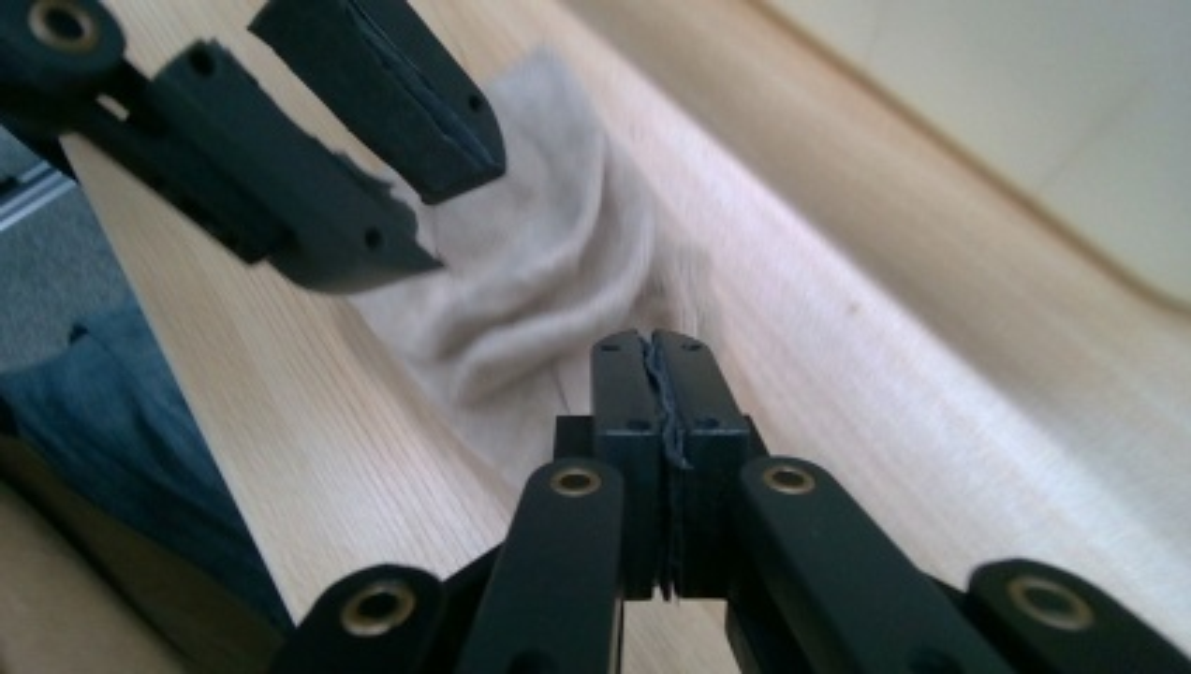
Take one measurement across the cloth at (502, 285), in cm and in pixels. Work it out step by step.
Actual span: about 8.5 cm
Edges: (401, 367), (638, 177)
Span in the image = sqrt((638 - 401)^2 + (367 - 177)^2) = 304 px
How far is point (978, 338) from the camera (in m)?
0.154
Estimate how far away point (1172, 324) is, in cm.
14.9
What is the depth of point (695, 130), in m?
0.187
